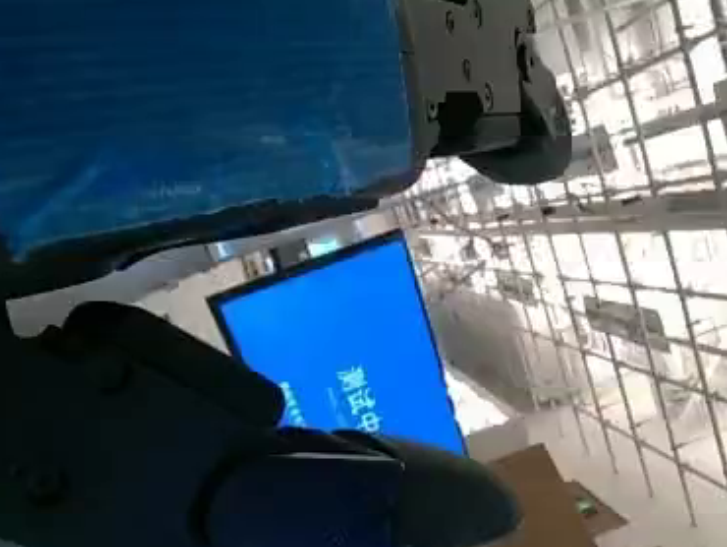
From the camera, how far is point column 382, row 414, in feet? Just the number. 4.9
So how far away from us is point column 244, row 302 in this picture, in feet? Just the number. 4.6
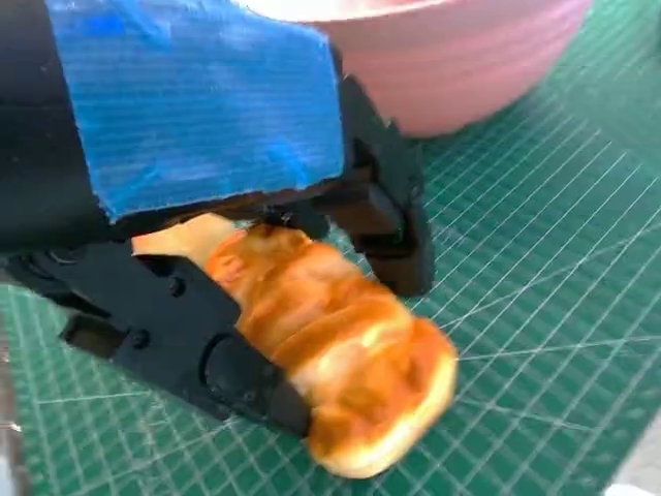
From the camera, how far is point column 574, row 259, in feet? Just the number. 0.6
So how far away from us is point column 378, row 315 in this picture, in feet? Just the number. 0.4
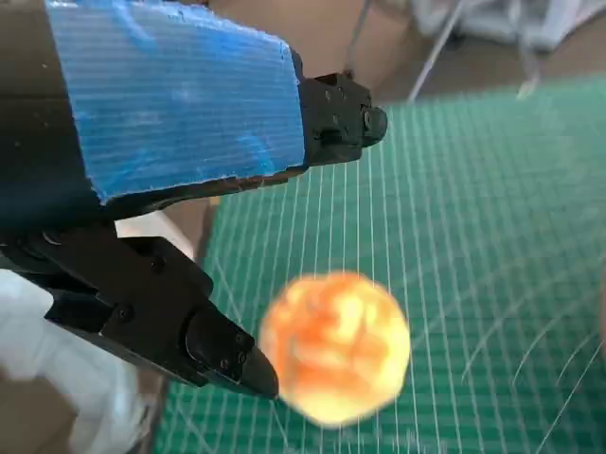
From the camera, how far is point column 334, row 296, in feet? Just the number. 0.6
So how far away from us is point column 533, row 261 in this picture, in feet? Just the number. 0.7
